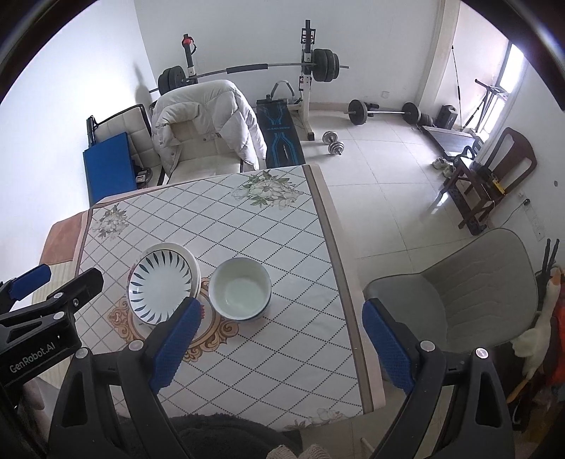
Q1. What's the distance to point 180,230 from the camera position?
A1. around 54.0 cm

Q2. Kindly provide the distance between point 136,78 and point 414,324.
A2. around 248.0 cm

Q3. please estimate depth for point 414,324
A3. around 65.6 cm

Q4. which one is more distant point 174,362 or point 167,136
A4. point 167,136

